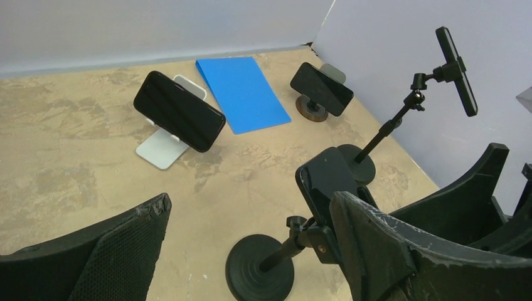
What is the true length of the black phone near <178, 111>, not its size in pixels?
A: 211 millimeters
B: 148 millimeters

B

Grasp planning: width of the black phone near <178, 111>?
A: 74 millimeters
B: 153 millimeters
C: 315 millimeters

A

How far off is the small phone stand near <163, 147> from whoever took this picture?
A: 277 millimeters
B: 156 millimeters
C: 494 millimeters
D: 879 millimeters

C

